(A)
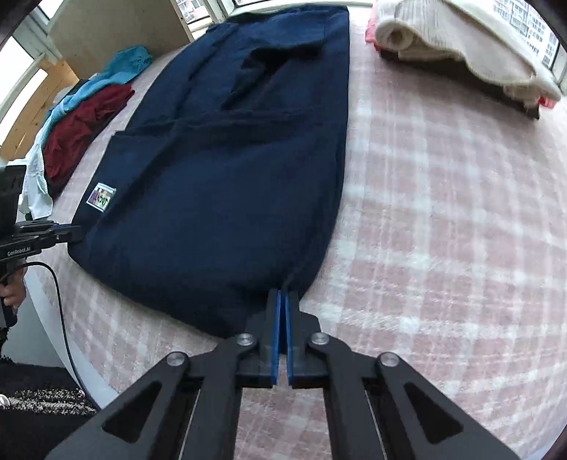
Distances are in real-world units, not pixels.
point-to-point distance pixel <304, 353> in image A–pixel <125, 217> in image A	18.7 cm
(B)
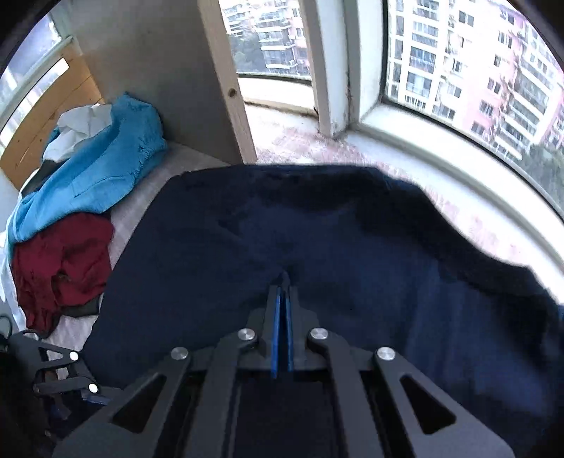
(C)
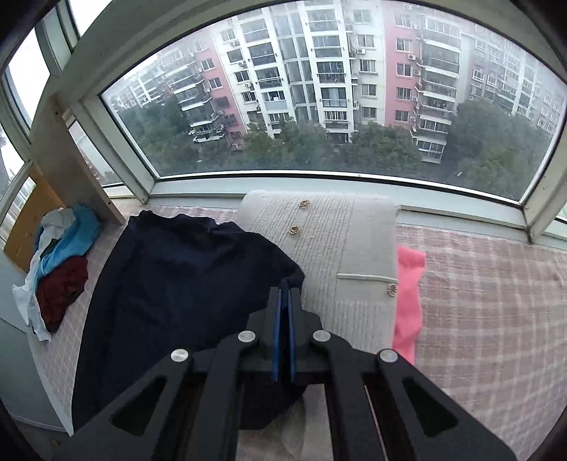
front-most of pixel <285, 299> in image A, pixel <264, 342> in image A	Pixel <264, 342> in image A
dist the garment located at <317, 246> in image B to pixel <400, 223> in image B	6.6 cm
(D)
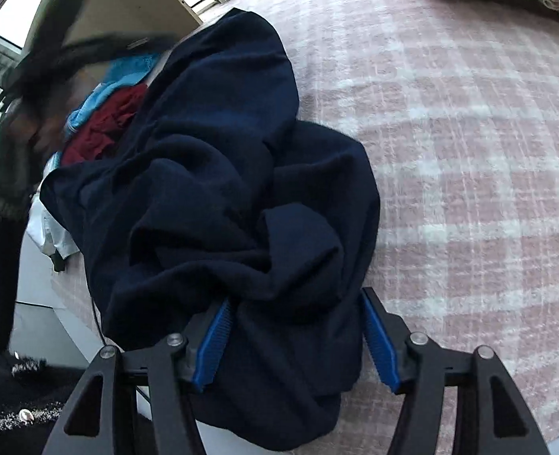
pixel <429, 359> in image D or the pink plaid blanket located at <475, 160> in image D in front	Pixel <429, 359> in image D
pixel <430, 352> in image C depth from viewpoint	20.9 cm
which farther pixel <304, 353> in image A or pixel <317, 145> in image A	Pixel <317, 145> in image A
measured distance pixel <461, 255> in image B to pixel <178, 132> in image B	31.8 cm
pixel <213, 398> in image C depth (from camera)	4.6 cm
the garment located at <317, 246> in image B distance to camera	14.2 cm
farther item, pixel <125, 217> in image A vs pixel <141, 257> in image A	Pixel <125, 217> in image A
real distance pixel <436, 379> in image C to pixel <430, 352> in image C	4.1 cm
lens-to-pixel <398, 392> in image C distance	4.6 cm
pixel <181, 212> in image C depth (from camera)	41.3 cm
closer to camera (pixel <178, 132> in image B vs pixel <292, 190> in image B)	Pixel <292, 190> in image B
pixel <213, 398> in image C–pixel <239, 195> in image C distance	38.0 cm
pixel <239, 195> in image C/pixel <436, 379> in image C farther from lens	Pixel <239, 195> in image C
